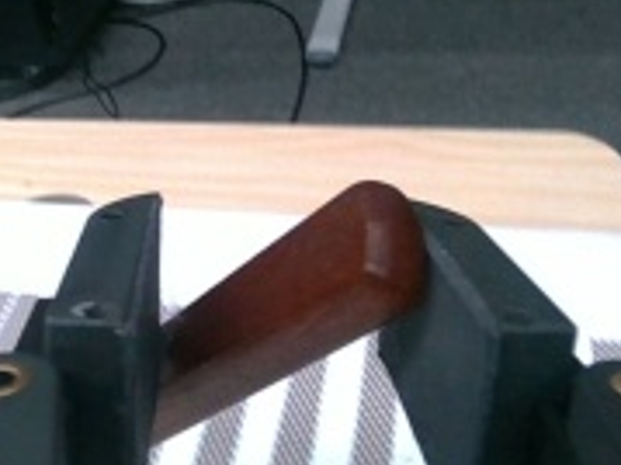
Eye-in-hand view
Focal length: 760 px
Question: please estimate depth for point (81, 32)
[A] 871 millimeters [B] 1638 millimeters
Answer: [B]

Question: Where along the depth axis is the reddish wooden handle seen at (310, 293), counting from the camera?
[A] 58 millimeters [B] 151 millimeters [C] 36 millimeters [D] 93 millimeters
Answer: [D]

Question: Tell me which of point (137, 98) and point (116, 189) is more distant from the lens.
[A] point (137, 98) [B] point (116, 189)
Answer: [A]

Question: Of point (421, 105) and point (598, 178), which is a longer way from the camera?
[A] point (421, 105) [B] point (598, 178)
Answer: [A]

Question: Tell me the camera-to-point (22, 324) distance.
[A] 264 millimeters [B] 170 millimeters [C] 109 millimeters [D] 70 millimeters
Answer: [A]

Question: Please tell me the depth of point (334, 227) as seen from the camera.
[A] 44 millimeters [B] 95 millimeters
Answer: [B]

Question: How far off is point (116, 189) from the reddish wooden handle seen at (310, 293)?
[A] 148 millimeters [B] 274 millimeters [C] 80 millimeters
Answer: [B]

